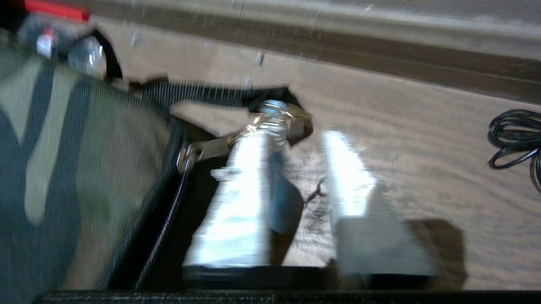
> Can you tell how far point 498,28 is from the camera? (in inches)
The depth is 7.9 inches.
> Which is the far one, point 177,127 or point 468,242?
Point 468,242 is farther.
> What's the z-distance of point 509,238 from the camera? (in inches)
The depth is 8.8 inches.
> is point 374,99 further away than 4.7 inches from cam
yep
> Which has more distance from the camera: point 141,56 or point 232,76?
Point 141,56 is further away.
